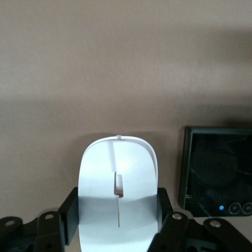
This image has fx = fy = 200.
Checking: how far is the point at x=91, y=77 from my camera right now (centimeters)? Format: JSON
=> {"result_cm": 17.1}
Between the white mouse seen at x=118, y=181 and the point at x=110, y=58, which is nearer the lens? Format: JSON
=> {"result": "white mouse seen at x=118, y=181"}
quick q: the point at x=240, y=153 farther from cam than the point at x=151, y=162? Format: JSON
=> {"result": true}
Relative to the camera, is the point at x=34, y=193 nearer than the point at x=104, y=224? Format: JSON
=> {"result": false}
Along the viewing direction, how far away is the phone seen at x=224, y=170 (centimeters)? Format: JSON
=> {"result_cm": 17.6}
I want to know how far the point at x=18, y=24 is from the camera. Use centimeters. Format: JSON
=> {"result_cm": 16.2}
